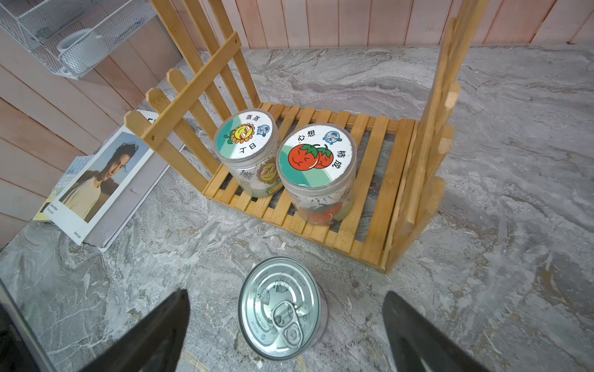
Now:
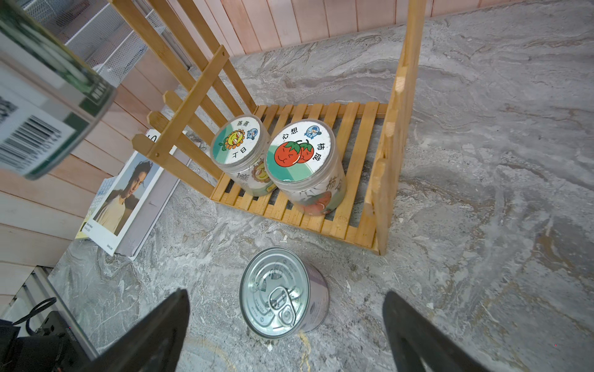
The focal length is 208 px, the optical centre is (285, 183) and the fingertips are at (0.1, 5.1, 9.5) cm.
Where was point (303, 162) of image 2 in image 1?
[321, 168]
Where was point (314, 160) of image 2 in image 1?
[334, 167]
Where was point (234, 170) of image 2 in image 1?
[238, 166]
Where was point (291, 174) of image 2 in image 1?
[307, 178]
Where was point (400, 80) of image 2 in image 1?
[451, 96]
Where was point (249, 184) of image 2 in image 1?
[252, 183]
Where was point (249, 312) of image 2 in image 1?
[249, 327]
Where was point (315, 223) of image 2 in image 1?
[319, 233]
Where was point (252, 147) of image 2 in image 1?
[263, 145]
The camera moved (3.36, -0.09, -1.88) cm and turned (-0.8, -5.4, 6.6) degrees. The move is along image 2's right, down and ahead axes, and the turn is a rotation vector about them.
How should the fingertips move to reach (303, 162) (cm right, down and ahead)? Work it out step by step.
Match in image 1: (321, 168)
Lens distortion: small
Corrected for the turn = (321, 168) rotated by (0.8, 5.4, -6.6) degrees = (339, 159)
Shift in x = 339 - 303 = 36 px
Pixels from centre = 339 - 285 = 54 px
Depth = (focal length · move right - pixels from centre · move ahead) / shift = (208 · 3.36 - 54 · (-1.88)) / 36 = (698.88 - (-101.52)) / 36 = 800.4 / 36 = 22.2 cm
Right of the camera ≈ 2.0 cm
Down from the camera ≈ -2.0 cm
From the fingertips = (right, down, depth) - fingertips = (2.0, -2.0, 22.2) - (0.1, 5.1, 9.5) = (1.9, -7.1, 12.7) cm
Between the fingers? no
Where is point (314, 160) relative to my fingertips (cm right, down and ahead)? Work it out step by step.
Match in image 1: (334, 167)
Lens distortion: small
Corrected for the turn = (334, 167) rotated by (0.8, 5.4, -6.6) degrees = (353, 157)
Shift in x = 353 - 314 = 39 px
Pixels from centre = 353 - 285 = 68 px
Depth = (focal length · move right - pixels from centre · move ahead) / shift = (208 · 3.36 - 68 · (-1.88)) / 39 = (698.88 - (-127.84)) / 39 = 826.72 / 39 = 21.2 cm
Right of the camera ≈ 3.0 cm
Down from the camera ≈ -2.2 cm
From the fingertips = (right, down, depth) - fingertips = (3.0, -2.2, 21.2) - (0.1, 5.1, 9.5) = (2.9, -7.3, 11.7) cm
Between the fingers? no
